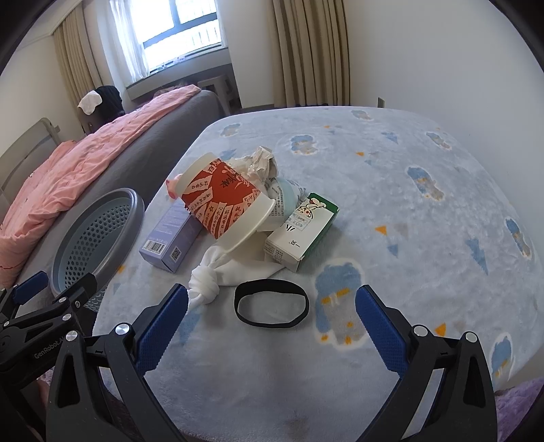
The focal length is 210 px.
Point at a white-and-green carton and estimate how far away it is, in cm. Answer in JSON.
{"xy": [301, 231], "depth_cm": 19.5}
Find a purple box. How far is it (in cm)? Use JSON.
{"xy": [169, 235], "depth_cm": 21.5}
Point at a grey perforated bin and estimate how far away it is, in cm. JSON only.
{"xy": [97, 238], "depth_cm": 37.2}
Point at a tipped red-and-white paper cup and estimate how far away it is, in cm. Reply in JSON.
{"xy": [223, 203], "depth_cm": 17.1}
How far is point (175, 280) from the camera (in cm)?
21.1
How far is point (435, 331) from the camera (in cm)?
13.1
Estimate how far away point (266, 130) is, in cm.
43.9
